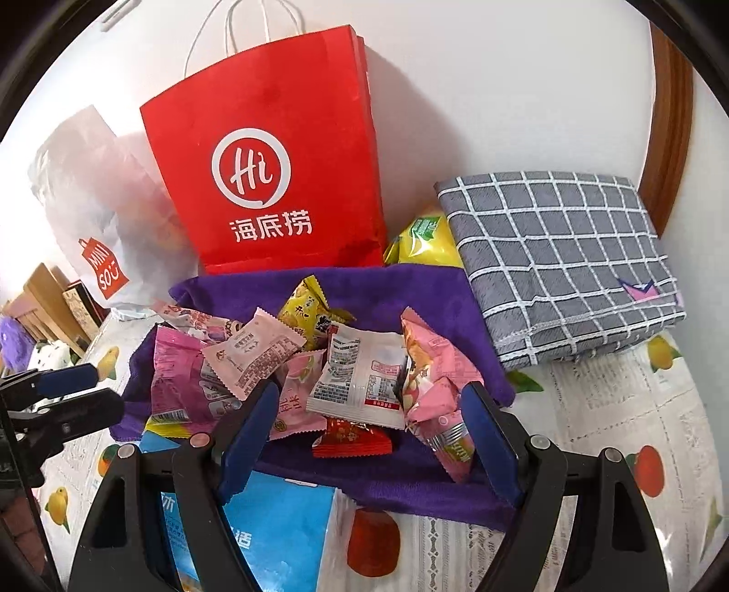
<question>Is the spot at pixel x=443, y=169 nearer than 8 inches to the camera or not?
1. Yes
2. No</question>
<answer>2</answer>
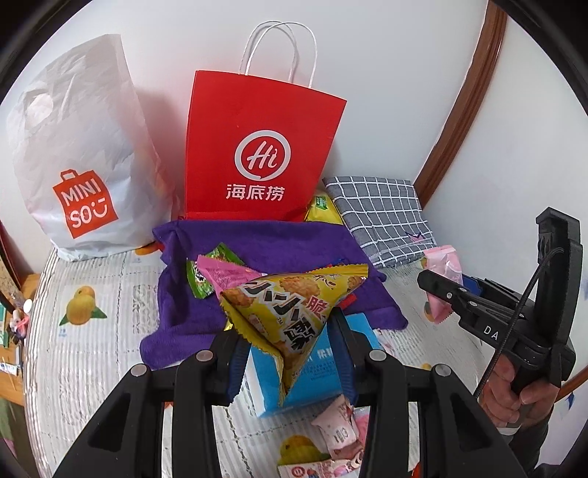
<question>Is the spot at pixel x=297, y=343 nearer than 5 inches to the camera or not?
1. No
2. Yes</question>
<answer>2</answer>
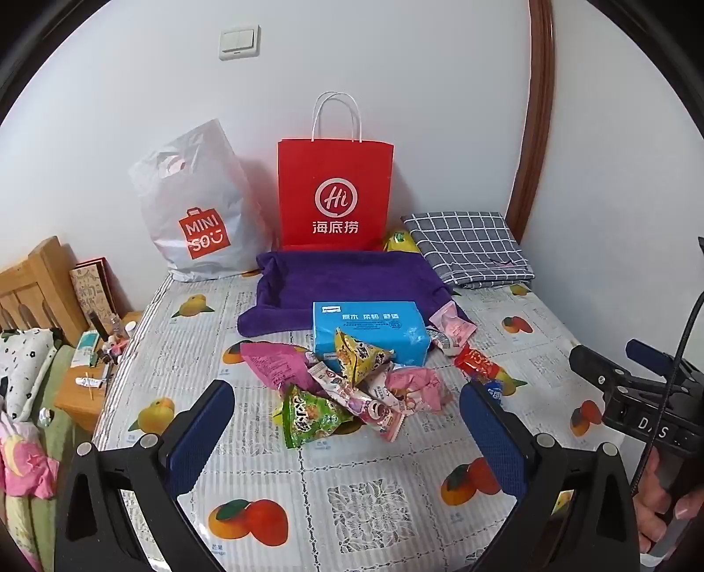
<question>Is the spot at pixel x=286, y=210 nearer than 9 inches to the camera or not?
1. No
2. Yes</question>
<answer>1</answer>
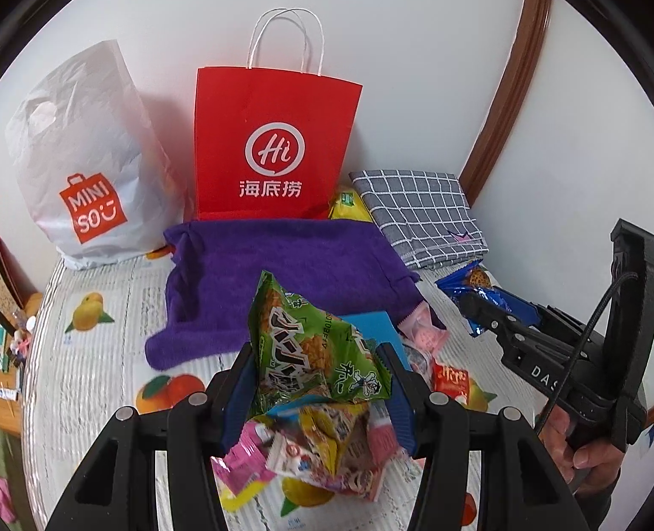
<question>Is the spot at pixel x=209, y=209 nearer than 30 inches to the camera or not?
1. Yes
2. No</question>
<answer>1</answer>
